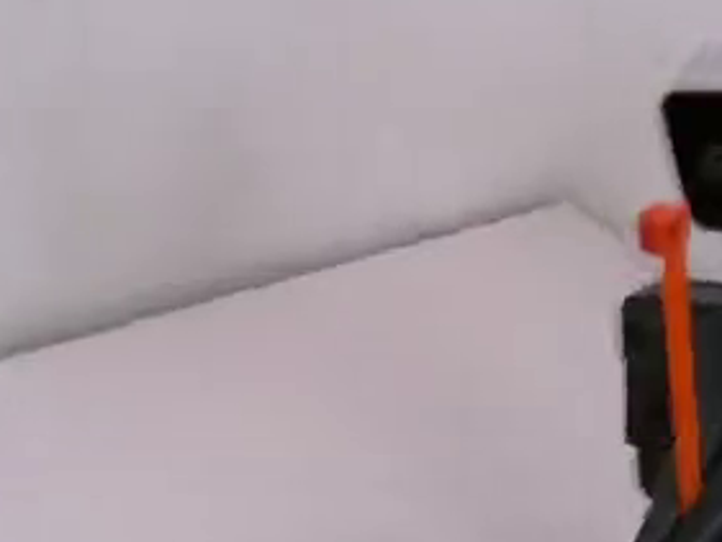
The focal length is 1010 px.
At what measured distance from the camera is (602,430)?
76.1 centimetres

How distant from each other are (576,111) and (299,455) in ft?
1.72

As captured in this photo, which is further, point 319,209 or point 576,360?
point 576,360

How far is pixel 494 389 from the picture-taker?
2.465 ft

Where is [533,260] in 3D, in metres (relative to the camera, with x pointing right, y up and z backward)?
(0.162, 0.011, -0.949)

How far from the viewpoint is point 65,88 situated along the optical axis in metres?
0.53

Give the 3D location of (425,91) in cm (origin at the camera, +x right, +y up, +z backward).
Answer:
(5.0, 14.1, -77.8)

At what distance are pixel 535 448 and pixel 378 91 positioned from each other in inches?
11.01

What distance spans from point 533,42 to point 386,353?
309mm

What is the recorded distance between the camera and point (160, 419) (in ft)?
1.98

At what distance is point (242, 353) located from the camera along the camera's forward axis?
0.68m

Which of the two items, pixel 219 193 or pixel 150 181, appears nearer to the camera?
pixel 150 181

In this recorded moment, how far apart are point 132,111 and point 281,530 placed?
0.828ft

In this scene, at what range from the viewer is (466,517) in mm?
630

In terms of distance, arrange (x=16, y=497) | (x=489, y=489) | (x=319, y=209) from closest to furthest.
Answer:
(x=16, y=497)
(x=489, y=489)
(x=319, y=209)

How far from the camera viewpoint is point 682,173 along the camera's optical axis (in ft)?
0.81

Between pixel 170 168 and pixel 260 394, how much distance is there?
0.512 feet

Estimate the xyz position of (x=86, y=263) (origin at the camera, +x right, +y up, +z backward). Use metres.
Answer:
(-0.171, 0.005, -0.623)

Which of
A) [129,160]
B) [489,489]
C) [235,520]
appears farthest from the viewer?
[489,489]

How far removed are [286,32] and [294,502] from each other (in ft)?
0.94

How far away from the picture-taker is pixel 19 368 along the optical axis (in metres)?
0.60

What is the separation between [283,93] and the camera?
0.66 m
